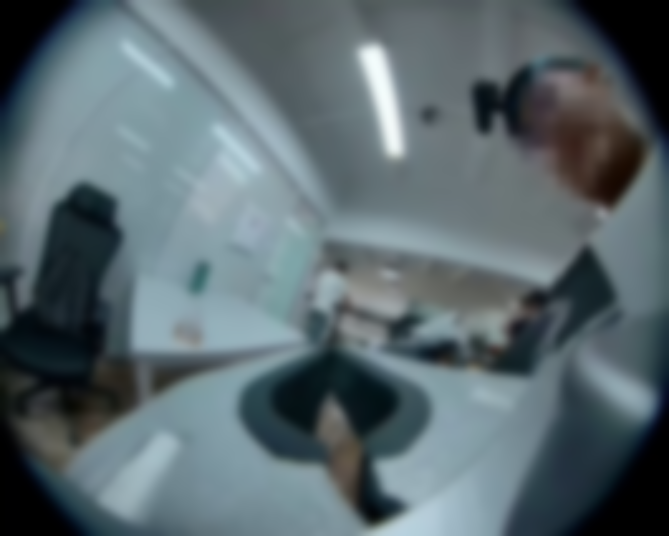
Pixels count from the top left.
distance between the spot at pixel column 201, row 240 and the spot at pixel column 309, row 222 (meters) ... 1.72
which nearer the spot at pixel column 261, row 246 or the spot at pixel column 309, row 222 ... spot at pixel column 261, row 246
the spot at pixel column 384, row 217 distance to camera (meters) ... 2.70
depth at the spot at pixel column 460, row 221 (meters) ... 2.15
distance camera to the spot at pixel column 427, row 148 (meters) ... 2.01
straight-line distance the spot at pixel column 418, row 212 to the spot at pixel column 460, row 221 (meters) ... 0.73
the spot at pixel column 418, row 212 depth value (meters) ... 2.50
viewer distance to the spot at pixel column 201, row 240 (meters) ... 1.19
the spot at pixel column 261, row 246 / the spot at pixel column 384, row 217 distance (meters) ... 2.09
